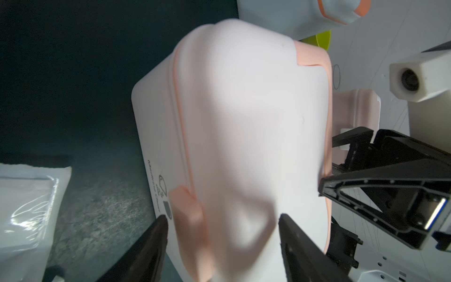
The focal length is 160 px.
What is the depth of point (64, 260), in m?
0.148
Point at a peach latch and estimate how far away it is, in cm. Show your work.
Location: (187, 212)
Endpoints: (177, 237), (208, 231)
Size in pixels = √((208 − 177)² + (237 − 231)²) = 32 px
Actual size ≈ 1.9 cm
Depth = focal length × actual size ÷ size in pixels = 160 × 1.9 ÷ 32 = 9.5 cm
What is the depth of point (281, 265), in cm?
11.7
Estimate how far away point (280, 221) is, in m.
0.094
